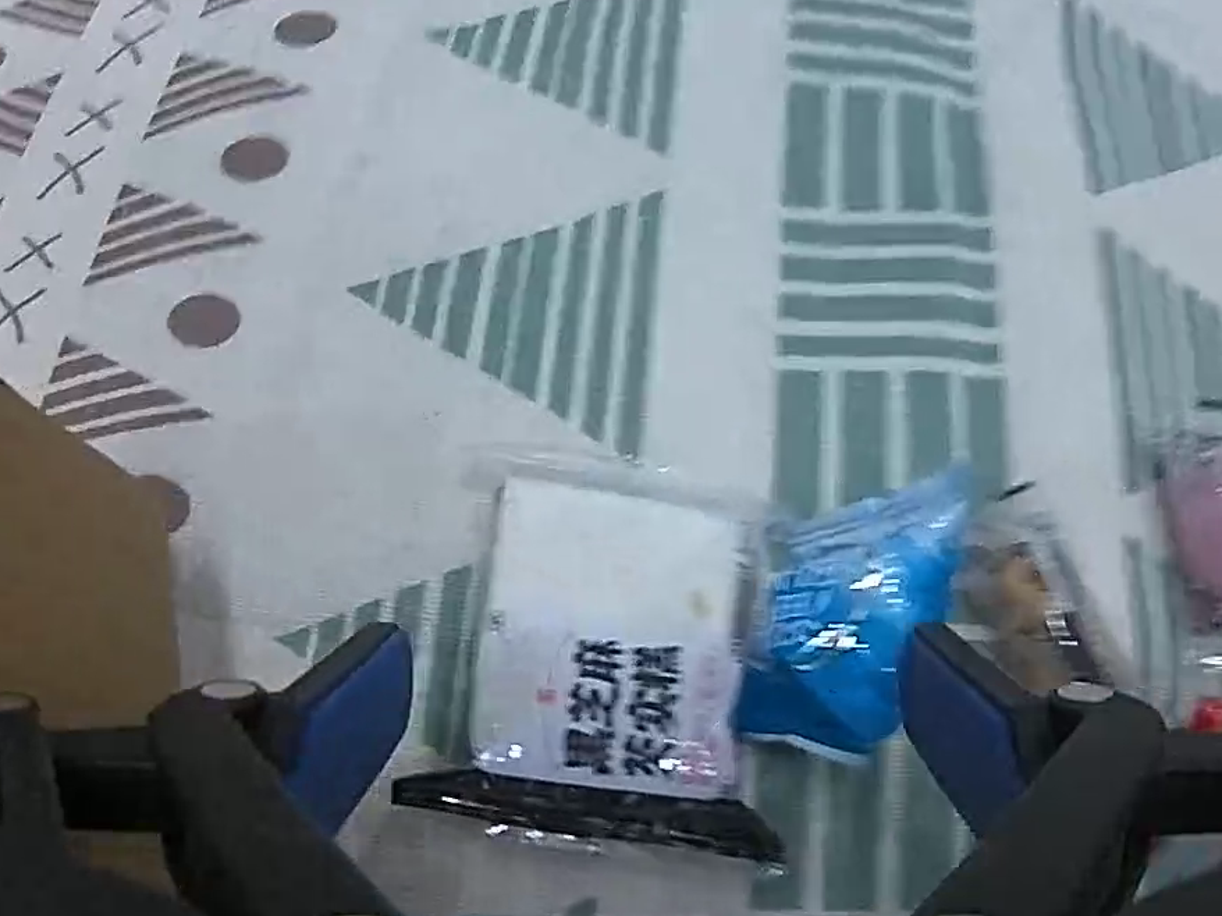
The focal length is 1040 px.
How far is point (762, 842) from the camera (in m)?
0.175
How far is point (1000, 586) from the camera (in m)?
0.206
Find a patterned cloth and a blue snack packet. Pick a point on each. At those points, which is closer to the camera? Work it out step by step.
Patterned cloth: pixel (348, 102), depth ≈ 26.0 cm
Blue snack packet: pixel (866, 572), depth ≈ 19.2 cm
Depths: 19.2 < 26.0
Closer: blue snack packet
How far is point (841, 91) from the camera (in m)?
0.272
